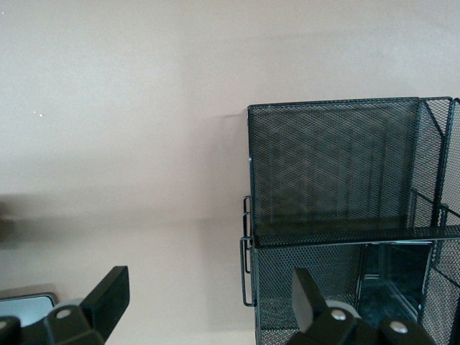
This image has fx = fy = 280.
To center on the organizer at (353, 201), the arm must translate right.
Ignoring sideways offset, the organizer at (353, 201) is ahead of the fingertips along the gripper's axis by 258 millimeters.
